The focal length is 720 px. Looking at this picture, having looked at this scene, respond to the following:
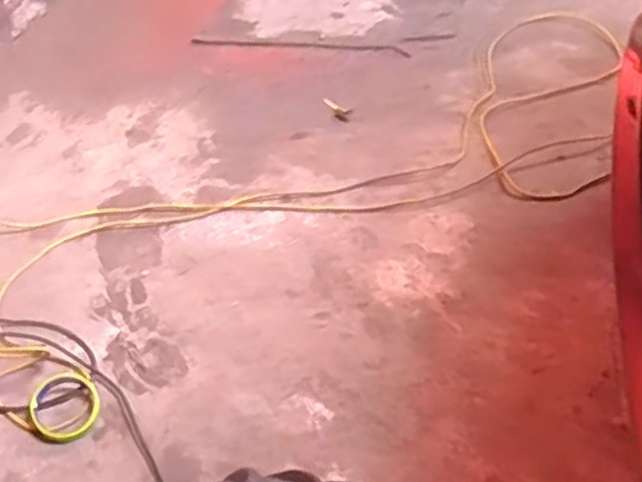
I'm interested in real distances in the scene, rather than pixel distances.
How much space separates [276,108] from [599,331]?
721 millimetres

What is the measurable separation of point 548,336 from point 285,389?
0.38 metres

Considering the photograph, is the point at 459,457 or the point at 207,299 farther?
the point at 207,299

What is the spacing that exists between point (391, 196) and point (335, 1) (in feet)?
2.50

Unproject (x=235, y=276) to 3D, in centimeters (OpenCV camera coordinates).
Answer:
(-13.6, 5.6, 112.0)

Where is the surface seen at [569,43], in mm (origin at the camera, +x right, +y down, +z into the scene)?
(520, -428, 1683)

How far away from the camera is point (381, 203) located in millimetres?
1265

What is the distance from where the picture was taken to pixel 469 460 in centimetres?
92.1

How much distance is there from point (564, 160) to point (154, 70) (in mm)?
847

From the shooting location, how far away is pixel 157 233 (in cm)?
118.6

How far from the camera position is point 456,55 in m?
1.62

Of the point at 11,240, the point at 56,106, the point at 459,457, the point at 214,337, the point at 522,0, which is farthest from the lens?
the point at 522,0

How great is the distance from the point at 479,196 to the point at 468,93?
320mm

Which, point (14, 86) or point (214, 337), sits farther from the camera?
point (14, 86)

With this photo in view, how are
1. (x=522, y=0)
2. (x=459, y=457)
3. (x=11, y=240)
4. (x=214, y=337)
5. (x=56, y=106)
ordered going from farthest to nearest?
(x=522, y=0), (x=56, y=106), (x=11, y=240), (x=214, y=337), (x=459, y=457)

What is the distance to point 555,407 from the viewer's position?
0.99 metres

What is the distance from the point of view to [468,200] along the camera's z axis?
1.28m

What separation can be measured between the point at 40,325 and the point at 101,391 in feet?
0.54

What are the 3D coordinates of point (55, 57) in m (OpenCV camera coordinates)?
(-0.627, -0.436, 1.616)

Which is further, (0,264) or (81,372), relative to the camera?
(0,264)

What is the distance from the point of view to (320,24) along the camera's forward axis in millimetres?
1750

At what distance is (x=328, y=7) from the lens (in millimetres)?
1811

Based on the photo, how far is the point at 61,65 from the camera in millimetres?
1588
